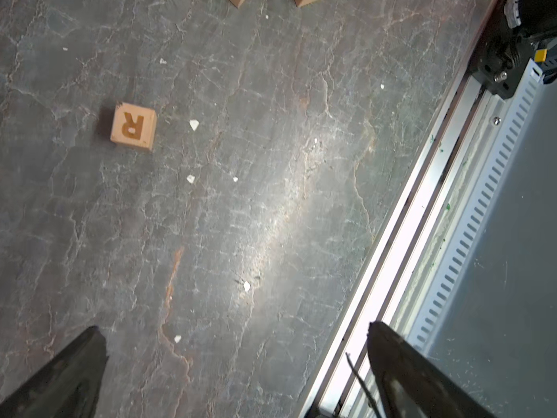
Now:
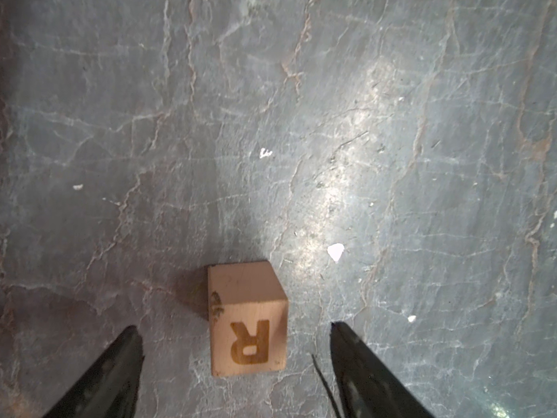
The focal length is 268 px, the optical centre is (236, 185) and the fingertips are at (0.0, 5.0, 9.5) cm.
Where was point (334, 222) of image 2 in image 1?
[194, 107]
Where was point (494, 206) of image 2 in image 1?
[281, 125]
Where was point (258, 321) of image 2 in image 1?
[138, 115]
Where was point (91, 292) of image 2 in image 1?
[55, 105]
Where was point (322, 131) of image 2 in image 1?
[192, 59]
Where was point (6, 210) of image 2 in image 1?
[25, 49]
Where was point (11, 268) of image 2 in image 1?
[16, 79]
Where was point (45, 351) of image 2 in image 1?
[18, 132]
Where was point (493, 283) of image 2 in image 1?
[283, 171]
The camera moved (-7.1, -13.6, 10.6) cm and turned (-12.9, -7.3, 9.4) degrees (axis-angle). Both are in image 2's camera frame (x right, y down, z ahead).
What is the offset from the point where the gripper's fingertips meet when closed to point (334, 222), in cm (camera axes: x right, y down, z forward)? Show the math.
In image 1: (194, 107)
Lens distortion: small
Corrected for the turn = (194, 107) rotated by (12.9, 7.3, -9.4) degrees = (208, 44)
Shift in y = 44 − 222 = -178 px
Pixels from centre = 44 − 185 = -141 px
Depth = (focal length × move down − pixels from centre × move ahead) ÷ shift = (268 × (-13.6) − (-141) × 10.6) ÷ (-178) = (-3644.8 − (-1494.6)) ÷ (-178) = -2150.2 ÷ (-178) = 12.1 cm
Right of the camera = (x − centre x) × depth ÷ focal length = (334 − 236) × 12.1 ÷ 268 = 4.4 cm
Down from the camera = (y − centre y) × depth ÷ focal length = (222 − 185) × 12.1 ÷ 268 = 1.7 cm
From the fingertips = (right, down, depth) − fingertips = (4.4, 1.7, 12.1) − (0.0, 5.0, 9.5) = (4.4, -3.3, 2.6) cm
Would closing now pinch that exact spot? no
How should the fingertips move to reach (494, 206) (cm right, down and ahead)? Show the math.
In image 1: (281, 125)
Lens distortion: small
Corrected for the turn = (281, 125) rotated by (12.9, 7.3, -9.4) degrees = (305, 44)
Shift in x = 305 − 494 = -189 px
Pixels from centre = 305 − 236 = 69 px
Depth = (focal length × move right − pixels from centre × move ahead) ÷ shift = (268 × (-7.1) − 69 × 10.6) ÷ (-189) = (-1902.8 − 731.4) ÷ (-189) = -2634.2 ÷ (-189) = 13.9 cm
Right of the camera = (x − centre x) × depth ÷ focal length = (494 − 236) × 13.9 ÷ 268 = 13.4 cm
Down from the camera = (y − centre y) × depth ÷ focal length = (206 − 185) × 13.9 ÷ 268 = 1.1 cm
From the fingertips = (right, down, depth) − fingertips = (13.4, 1.1, 13.9) − (0.0, 5.0, 9.5) = (13.4, -3.9, 4.4) cm
Would closing now pinch that exact spot? no
